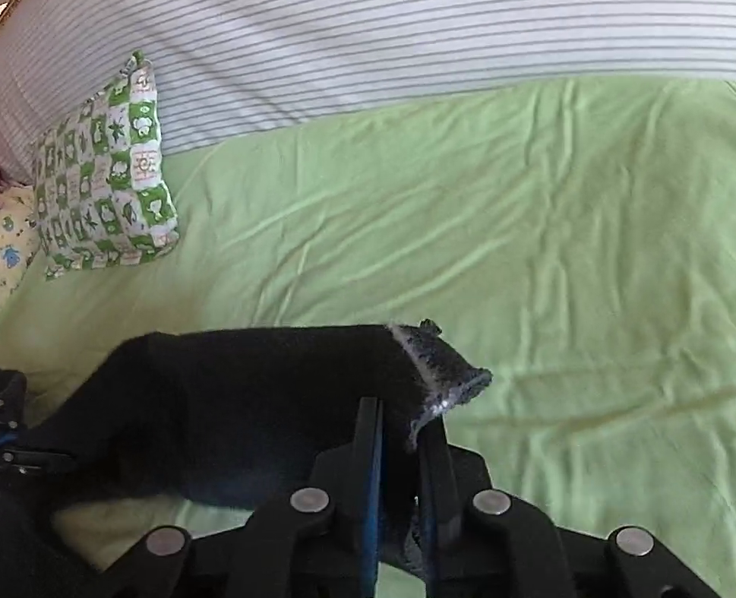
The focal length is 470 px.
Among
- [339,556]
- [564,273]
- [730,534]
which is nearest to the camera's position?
[339,556]

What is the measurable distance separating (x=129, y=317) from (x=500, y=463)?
1.347 feet

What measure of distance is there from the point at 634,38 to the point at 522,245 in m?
0.208

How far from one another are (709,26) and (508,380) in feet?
1.073

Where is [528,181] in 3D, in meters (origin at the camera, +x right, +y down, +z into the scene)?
(0.113, -0.083, 0.310)

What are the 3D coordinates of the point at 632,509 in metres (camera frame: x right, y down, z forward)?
(0.108, 0.089, 0.158)

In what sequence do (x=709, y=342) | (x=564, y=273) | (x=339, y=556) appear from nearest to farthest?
(x=339, y=556) → (x=709, y=342) → (x=564, y=273)

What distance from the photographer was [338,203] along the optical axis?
1.310 ft

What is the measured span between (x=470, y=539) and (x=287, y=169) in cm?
40.9

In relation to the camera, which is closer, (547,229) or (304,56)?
(547,229)

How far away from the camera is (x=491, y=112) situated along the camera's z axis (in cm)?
34.1

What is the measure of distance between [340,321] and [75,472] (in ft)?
0.679

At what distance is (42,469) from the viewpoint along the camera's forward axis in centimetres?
23.5

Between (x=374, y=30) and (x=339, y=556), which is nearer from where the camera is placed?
(x=339, y=556)

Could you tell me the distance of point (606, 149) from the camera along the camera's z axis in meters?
0.284

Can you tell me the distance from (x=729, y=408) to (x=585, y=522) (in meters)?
0.084

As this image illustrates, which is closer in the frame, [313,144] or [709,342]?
[709,342]

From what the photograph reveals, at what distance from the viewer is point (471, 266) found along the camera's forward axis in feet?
0.961

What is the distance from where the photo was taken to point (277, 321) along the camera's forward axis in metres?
0.354

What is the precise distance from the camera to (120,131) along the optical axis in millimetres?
451

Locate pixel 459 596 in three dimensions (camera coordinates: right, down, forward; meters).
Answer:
(0.014, 0.049, 0.065)

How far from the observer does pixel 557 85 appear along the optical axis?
319 millimetres

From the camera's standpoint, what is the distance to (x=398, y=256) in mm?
332
